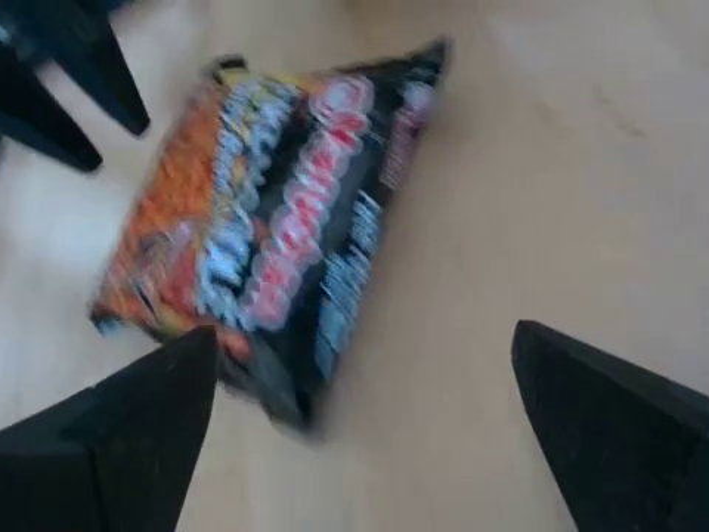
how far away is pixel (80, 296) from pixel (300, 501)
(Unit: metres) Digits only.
0.176
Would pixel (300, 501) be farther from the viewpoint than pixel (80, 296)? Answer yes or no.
no
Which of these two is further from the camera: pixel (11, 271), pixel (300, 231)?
pixel (11, 271)
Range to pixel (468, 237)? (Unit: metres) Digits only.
0.169
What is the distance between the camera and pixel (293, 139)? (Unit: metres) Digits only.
0.182
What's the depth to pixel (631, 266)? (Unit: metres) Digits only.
0.143
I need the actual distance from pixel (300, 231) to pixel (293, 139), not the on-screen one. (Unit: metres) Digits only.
0.040
